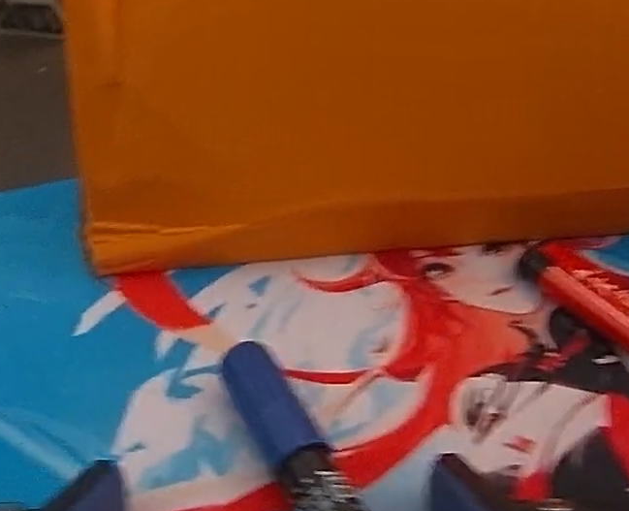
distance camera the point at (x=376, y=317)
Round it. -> Seen from the camera, the point at (x=376, y=317) lies at a depth of 22 centimeters.
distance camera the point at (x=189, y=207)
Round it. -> Seen from the camera, the point at (x=189, y=207) lies at a depth of 22 centimeters.
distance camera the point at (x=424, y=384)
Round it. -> Seen from the camera, the point at (x=424, y=384) lies at a depth of 20 centimeters.
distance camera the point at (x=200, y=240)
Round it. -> Seen from the camera, the point at (x=200, y=240) lies at a depth of 23 centimeters.
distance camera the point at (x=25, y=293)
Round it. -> Seen from the camera, the point at (x=25, y=293) lies at a depth of 22 centimeters.
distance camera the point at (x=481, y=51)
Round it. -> Seen from the camera, the point at (x=481, y=51) lies at a depth of 20 centimeters.
